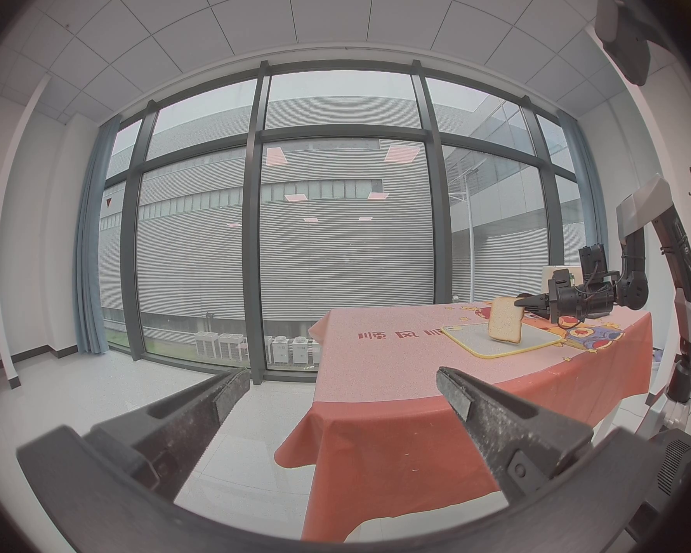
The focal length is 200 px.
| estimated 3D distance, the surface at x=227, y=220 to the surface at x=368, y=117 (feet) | 4.9 |
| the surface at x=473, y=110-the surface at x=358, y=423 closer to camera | surface at x=358, y=423 |
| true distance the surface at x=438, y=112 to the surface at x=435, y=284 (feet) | 5.2 |
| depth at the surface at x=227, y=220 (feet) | 4.8 |
